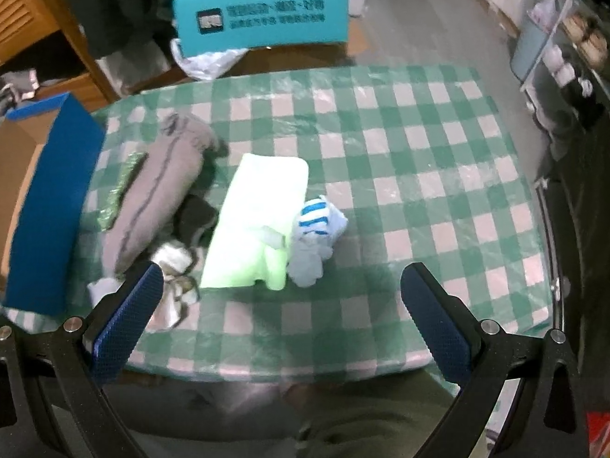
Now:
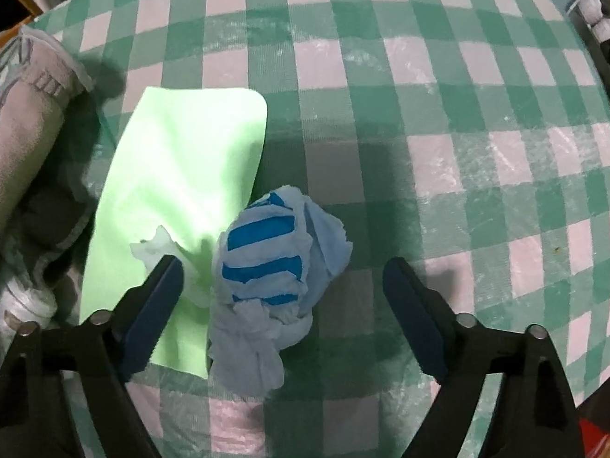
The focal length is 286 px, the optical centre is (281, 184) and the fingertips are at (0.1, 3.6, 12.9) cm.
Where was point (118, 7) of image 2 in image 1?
[215, 101]
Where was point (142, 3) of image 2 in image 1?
[232, 102]
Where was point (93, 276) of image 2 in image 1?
[216, 246]
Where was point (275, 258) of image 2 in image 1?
[319, 217]
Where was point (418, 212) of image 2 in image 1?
[379, 211]
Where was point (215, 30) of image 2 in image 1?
[278, 125]
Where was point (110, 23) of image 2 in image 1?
[211, 110]
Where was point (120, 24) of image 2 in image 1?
[218, 112]
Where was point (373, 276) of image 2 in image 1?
[359, 239]
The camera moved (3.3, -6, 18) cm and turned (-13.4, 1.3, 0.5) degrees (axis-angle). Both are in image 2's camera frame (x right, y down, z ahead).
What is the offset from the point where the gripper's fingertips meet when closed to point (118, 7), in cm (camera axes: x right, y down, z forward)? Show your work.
Match in image 1: (215, 101)
Lens distortion: too large to triangulate
Depth by eye ≈ 18.0 cm
Right of the camera ≈ -14.0 cm
Down from the camera ≈ -15.1 cm
Offset = (right, down, depth) - fingertips = (-14.0, -15.1, 18.0) - (0.1, 3.6, 12.9) = (-14.1, -18.7, 5.1) cm
Is that point where the fingertips would close? no
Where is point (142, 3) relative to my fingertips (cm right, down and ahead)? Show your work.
Match in image 1: (232, 102)
Lens distortion: too large to triangulate
Depth by eye ≈ 17.9 cm
Right of the camera ≈ -11.4 cm
Down from the camera ≈ -14.8 cm
Offset = (right, down, depth) - fingertips = (-11.4, -14.8, 17.9) - (0.1, 3.6, 12.9) = (-11.5, -18.4, 5.0) cm
Is that point where the fingertips would close? no
